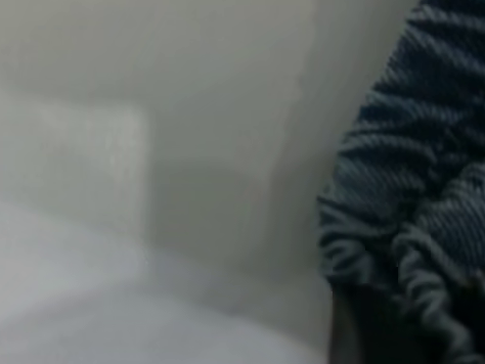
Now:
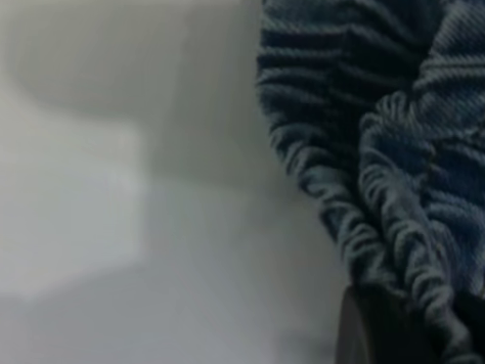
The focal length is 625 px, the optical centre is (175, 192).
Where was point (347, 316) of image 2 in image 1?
on the gripper
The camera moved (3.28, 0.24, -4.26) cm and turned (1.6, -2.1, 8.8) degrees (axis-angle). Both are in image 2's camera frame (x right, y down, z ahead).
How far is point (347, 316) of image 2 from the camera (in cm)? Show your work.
In image 1: it moves with the camera, so can't triangulate
Depth ≈ 12.3 cm
